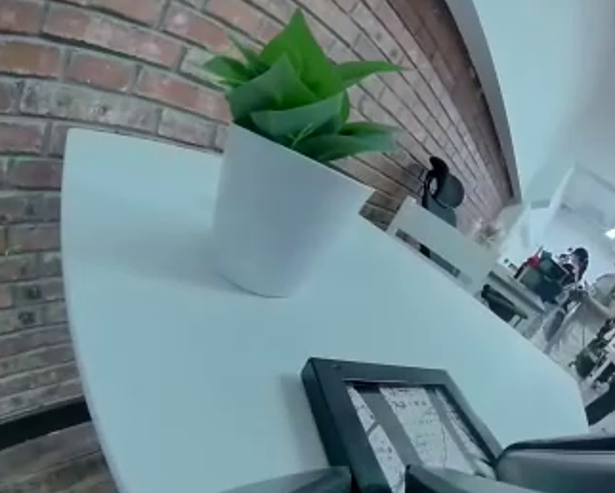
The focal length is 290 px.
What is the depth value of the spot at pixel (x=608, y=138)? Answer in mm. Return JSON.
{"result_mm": 1935}

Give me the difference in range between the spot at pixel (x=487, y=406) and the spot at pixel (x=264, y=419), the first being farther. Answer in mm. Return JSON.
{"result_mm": 70}

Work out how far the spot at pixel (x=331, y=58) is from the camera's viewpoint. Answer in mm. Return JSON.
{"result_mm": 709}

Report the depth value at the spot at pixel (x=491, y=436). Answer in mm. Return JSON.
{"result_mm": 120}

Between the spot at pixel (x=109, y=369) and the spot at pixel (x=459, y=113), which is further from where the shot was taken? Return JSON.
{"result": "spot at pixel (x=459, y=113)"}

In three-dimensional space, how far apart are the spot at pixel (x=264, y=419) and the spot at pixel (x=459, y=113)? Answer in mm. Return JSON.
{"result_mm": 1435}

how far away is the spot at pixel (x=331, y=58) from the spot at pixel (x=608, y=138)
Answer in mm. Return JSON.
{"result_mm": 3115}

